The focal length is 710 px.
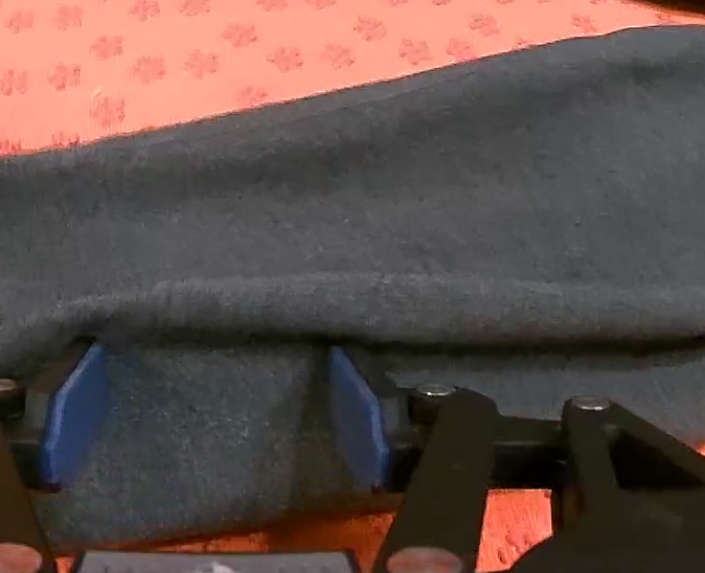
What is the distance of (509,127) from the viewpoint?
0.677 feet

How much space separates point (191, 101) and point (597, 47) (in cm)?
13.6

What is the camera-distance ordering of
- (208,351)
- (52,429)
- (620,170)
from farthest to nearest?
(620,170)
(208,351)
(52,429)

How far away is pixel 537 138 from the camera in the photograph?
0.209 meters

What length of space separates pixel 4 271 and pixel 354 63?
13.2 cm

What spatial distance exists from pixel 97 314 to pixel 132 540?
1.88 inches

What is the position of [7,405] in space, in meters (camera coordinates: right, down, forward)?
(-0.046, 0.018, 0.088)

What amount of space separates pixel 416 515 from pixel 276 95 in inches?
6.84

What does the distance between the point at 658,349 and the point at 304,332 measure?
0.359ft

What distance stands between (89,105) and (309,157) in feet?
0.245

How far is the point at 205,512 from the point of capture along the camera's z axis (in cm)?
13.8

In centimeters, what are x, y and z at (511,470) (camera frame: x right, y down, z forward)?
(2.2, 2.5, 9.4)

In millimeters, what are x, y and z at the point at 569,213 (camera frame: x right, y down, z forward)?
(65, -20, 204)

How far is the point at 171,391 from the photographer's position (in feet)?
0.470

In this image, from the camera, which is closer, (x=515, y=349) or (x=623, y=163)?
(x=515, y=349)

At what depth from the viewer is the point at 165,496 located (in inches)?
5.40

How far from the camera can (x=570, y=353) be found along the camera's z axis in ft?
0.572

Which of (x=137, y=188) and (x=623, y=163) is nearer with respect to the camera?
(x=137, y=188)

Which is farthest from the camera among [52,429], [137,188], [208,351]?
[137,188]

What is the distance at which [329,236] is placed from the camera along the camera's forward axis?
188 millimetres

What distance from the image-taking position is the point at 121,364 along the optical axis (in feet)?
0.465

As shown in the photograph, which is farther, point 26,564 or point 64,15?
point 64,15

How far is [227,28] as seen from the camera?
23.0 centimetres
